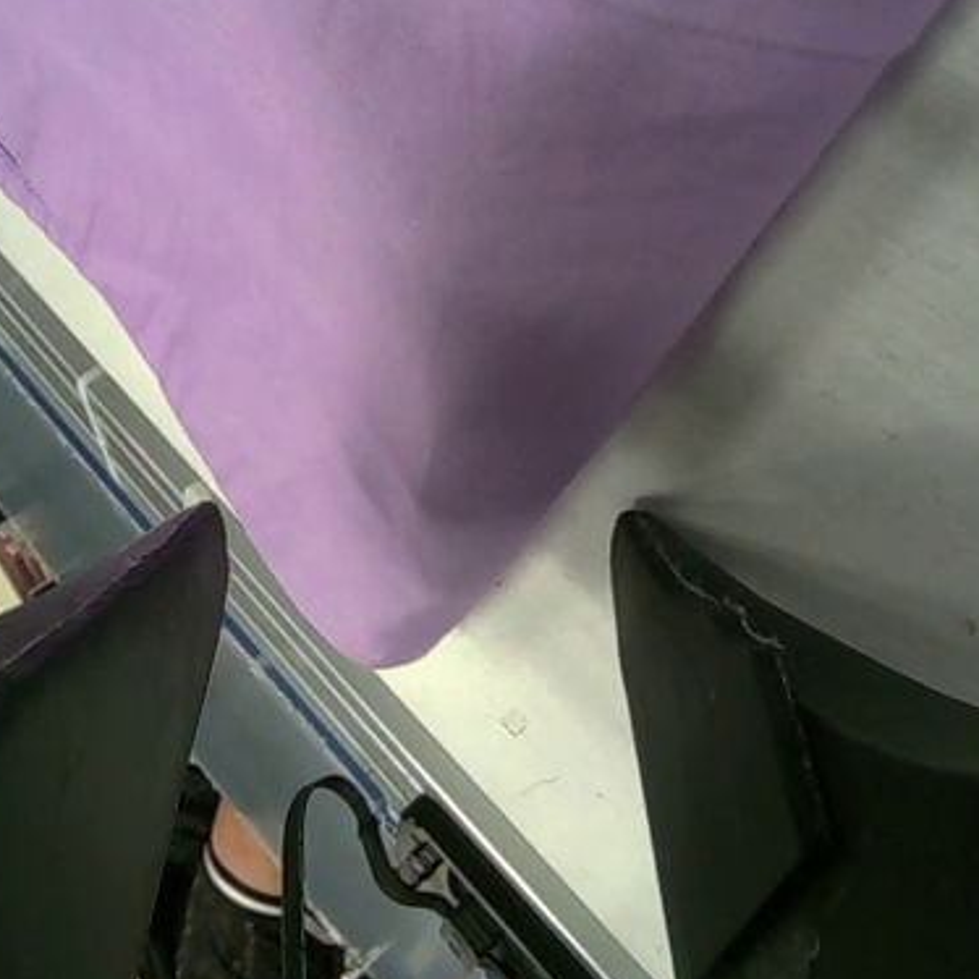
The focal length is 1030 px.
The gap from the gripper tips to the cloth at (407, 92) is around 6.2 cm.
